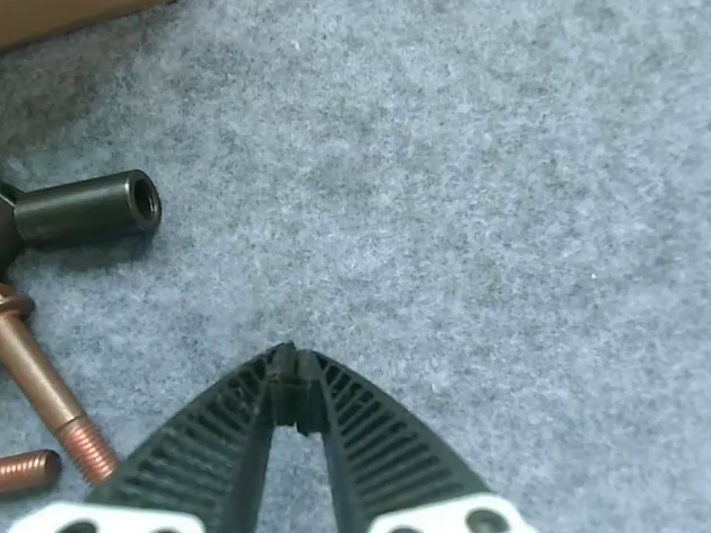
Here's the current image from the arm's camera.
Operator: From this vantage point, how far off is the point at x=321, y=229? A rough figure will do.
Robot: It's roughly 6in from the lens.
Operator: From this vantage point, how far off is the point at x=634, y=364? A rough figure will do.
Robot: It's roughly 5in from the lens.
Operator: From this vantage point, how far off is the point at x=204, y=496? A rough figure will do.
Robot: It's roughly 3in from the lens.
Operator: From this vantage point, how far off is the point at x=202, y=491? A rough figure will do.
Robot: It's roughly 3in from the lens.
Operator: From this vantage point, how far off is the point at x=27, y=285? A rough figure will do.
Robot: It's roughly 6in from the lens.
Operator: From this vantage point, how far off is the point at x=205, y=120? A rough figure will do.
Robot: It's roughly 6in from the lens.
